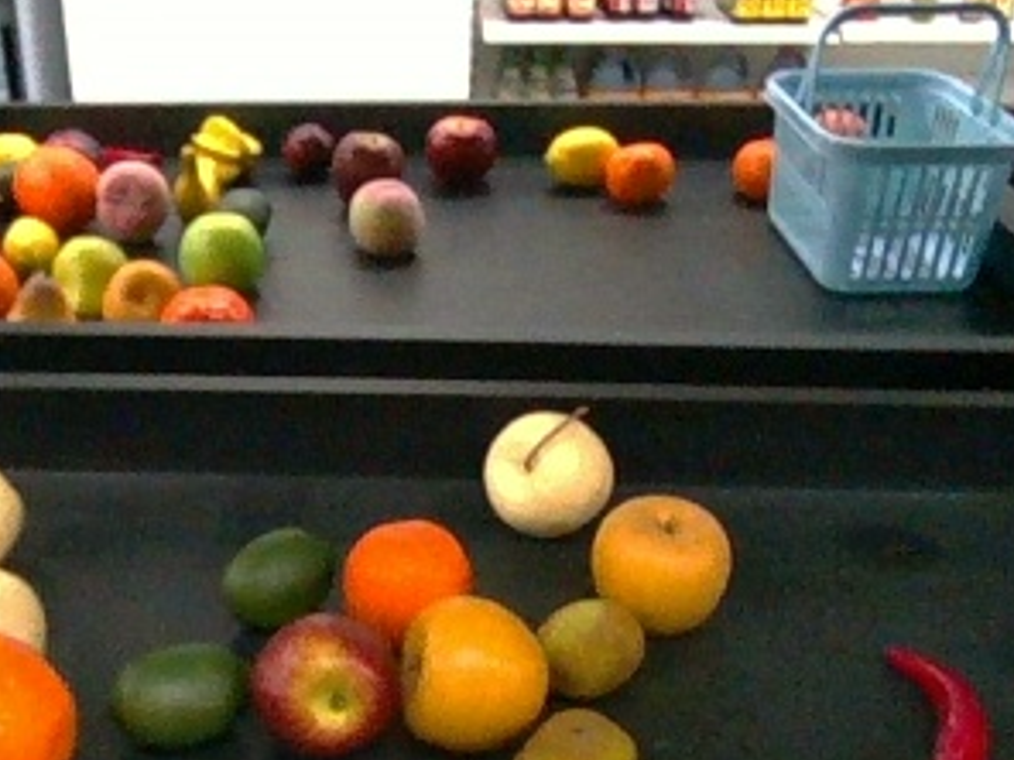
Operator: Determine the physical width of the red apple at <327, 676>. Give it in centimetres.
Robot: about 8.1 centimetres
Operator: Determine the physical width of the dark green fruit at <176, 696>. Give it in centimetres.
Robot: about 7.4 centimetres
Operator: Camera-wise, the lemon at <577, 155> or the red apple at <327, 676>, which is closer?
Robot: the red apple
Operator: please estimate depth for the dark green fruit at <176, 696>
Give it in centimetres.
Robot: about 75.5 centimetres
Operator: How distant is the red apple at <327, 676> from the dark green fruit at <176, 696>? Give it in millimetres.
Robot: about 86 millimetres
